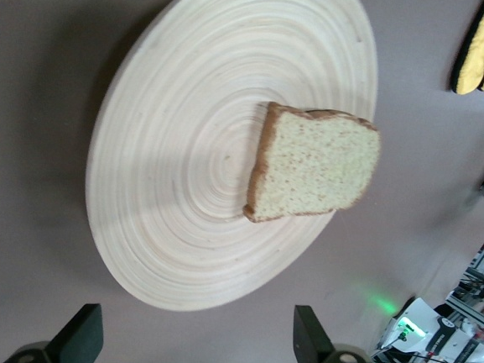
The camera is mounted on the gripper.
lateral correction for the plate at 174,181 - left
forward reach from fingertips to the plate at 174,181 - 4.3 inches
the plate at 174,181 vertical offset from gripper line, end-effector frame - 2.7 inches up
